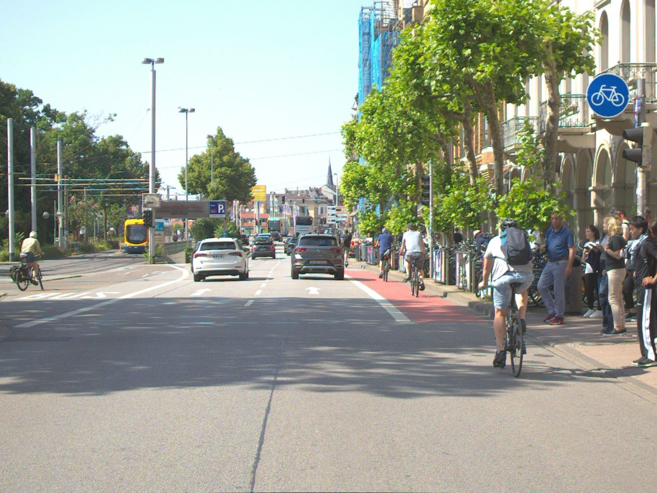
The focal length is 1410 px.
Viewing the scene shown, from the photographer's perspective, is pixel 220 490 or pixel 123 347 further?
pixel 123 347

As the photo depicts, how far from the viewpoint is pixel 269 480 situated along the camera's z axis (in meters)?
8.55

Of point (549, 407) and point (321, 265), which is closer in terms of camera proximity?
point (549, 407)

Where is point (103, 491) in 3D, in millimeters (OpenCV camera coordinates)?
(-1324, 1427, 8268)

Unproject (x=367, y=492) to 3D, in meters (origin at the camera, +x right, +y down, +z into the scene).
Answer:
(0.23, 1.45, 8.33)

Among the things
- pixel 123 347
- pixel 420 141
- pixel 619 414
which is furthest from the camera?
pixel 420 141

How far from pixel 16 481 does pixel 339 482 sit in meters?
1.96

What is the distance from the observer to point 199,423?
11.1 metres

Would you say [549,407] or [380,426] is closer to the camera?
[380,426]

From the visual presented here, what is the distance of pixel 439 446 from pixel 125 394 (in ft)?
12.7

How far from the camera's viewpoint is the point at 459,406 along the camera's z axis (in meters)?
12.5

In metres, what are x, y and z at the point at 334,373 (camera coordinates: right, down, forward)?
(0.06, 1.35, 15.10)

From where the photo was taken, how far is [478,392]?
13719 millimetres

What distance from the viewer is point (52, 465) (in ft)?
29.9

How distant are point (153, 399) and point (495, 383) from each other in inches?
154

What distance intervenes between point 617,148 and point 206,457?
32.5m

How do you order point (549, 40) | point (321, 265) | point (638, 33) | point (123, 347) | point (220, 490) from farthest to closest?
point (321, 265)
point (638, 33)
point (549, 40)
point (123, 347)
point (220, 490)

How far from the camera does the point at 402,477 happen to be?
8875mm

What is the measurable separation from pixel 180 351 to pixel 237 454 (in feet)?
26.7

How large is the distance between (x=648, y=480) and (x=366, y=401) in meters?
4.00

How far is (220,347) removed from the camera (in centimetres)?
1813

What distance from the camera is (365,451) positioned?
32.0 ft

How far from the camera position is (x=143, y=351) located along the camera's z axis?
17448mm
